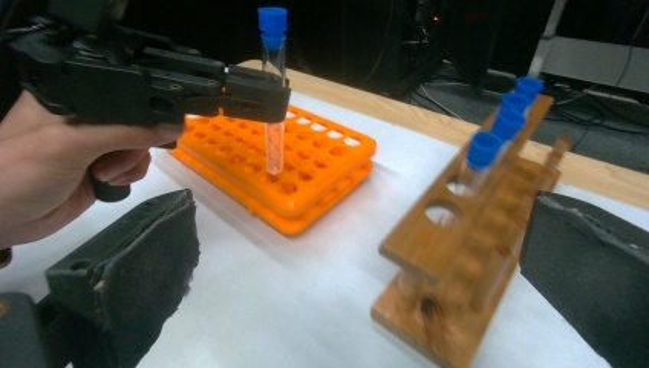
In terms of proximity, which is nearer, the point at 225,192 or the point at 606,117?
the point at 225,192

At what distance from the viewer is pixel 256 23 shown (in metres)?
1.517

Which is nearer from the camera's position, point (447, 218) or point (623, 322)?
point (623, 322)

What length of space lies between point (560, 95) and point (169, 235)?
7.017ft

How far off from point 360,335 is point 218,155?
7.99 inches

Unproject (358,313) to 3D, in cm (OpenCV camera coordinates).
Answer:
(2.6, 9.5, 24.2)

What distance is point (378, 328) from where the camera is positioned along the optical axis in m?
0.232

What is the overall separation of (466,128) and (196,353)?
41.8cm

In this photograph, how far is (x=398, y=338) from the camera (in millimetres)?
227

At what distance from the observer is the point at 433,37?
6.248ft

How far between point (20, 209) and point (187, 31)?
49.07 inches

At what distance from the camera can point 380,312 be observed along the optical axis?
22.7 cm

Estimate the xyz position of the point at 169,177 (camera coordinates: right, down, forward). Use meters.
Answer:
(-0.176, -0.007, 0.377)

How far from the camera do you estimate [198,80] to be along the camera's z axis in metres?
0.185

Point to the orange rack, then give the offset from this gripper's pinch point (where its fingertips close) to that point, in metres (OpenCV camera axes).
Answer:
[322, 174], offset (-0.010, -0.015, 0.176)

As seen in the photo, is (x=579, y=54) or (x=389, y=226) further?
(x=579, y=54)

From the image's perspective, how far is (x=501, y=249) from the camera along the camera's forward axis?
190 millimetres

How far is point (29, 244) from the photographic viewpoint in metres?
0.307
